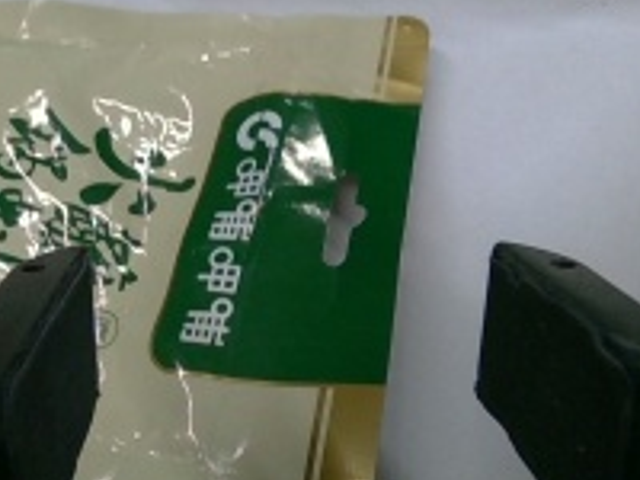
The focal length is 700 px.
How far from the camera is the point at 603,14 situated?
0.193m

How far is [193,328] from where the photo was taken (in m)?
0.139

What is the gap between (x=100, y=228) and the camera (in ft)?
0.503

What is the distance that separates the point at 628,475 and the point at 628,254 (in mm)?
92

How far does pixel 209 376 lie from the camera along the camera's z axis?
0.133 metres

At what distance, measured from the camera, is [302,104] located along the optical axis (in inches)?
6.66

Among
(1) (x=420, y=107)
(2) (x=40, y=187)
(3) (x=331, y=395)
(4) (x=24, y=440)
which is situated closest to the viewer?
(4) (x=24, y=440)

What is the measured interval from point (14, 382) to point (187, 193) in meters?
0.099

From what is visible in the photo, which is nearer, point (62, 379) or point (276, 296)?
point (62, 379)

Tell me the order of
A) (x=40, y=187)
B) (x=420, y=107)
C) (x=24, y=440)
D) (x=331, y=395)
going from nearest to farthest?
(x=24, y=440)
(x=331, y=395)
(x=40, y=187)
(x=420, y=107)

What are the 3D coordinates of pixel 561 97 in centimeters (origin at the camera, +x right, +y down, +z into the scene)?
(5.8, -3.5, 18.0)

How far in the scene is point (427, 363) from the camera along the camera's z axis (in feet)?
0.473

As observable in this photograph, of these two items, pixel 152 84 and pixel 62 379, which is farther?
pixel 152 84

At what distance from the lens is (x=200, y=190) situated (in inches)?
6.26

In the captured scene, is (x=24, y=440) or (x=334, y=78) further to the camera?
(x=334, y=78)

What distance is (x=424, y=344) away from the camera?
0.146 meters

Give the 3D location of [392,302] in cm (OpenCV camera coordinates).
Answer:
(1.3, 1.2, 13.4)

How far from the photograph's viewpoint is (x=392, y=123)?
0.534ft

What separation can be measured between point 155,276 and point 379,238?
48 mm

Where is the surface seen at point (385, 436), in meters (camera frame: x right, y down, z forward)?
(0.012, 0.038, 0.137)

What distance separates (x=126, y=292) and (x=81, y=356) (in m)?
0.062

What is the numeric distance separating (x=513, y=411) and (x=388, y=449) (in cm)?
4.7

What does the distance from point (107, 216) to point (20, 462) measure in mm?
97
